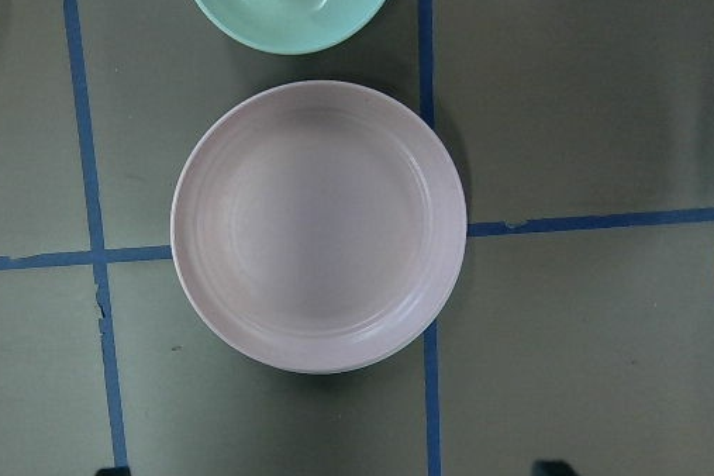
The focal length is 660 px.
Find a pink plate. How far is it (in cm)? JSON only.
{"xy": [318, 220], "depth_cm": 46.7}
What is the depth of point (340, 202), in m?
0.464
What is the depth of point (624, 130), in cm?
46.3
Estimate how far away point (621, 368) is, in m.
0.506
